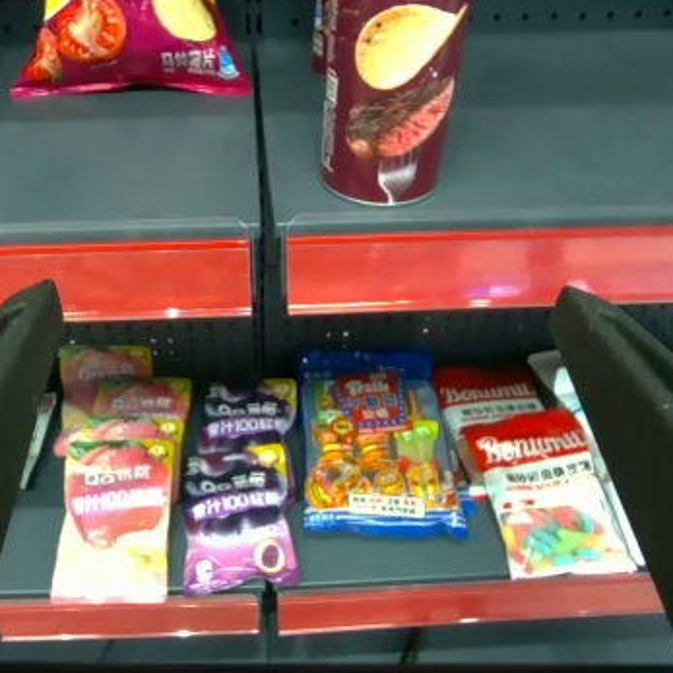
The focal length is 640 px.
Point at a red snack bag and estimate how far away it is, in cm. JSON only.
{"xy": [132, 32], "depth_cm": 42.2}
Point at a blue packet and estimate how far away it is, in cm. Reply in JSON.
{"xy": [383, 489], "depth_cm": 64.4}
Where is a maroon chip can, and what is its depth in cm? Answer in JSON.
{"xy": [394, 14], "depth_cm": 28.0}
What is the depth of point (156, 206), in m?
0.335
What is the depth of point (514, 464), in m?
0.659
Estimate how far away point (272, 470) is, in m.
0.680
